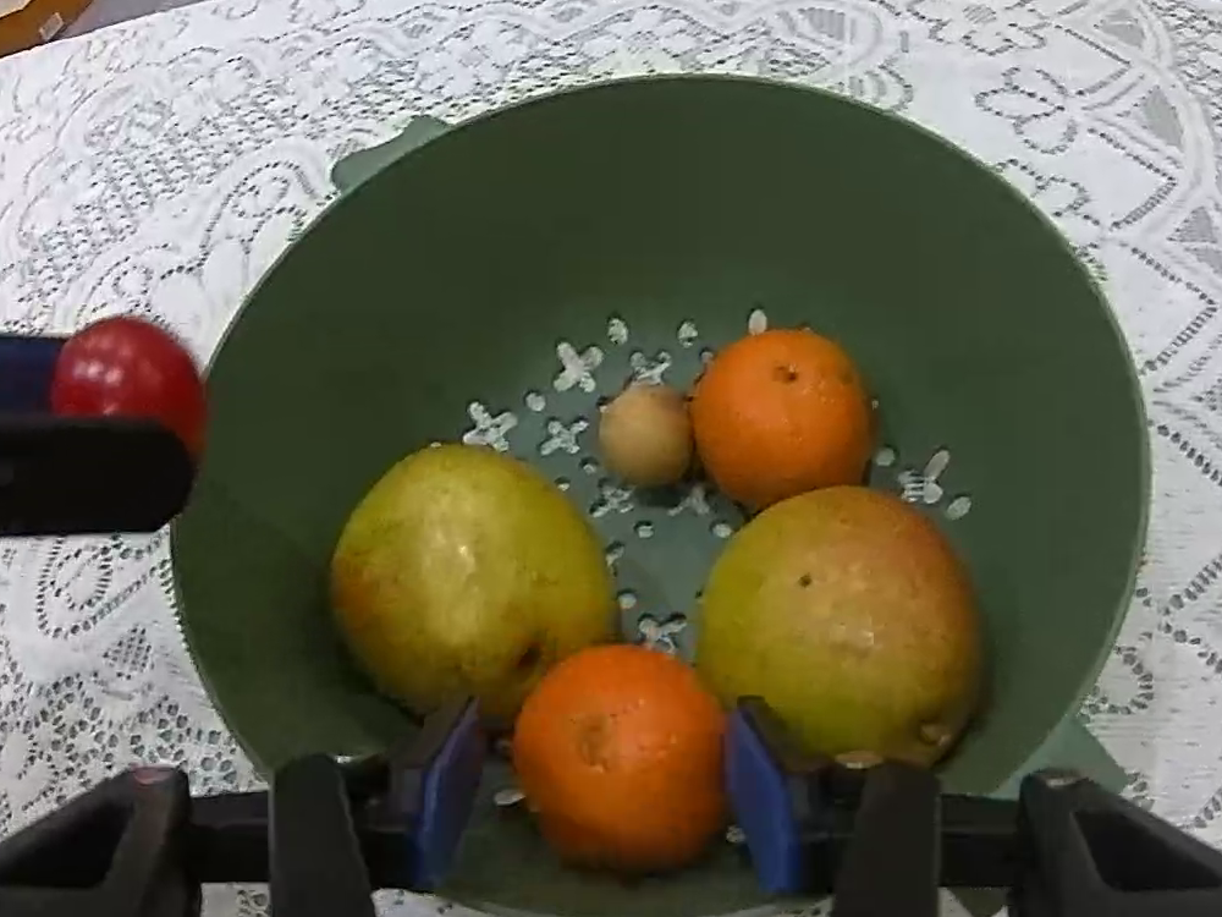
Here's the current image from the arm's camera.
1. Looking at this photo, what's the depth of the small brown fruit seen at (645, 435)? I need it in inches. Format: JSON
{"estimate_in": 9.3}
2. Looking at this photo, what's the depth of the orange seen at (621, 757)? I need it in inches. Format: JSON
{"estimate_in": 5.5}
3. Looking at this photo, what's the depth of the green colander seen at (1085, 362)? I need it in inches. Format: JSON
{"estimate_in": 6.7}
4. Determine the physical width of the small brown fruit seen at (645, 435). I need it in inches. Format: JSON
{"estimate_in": 1.0}
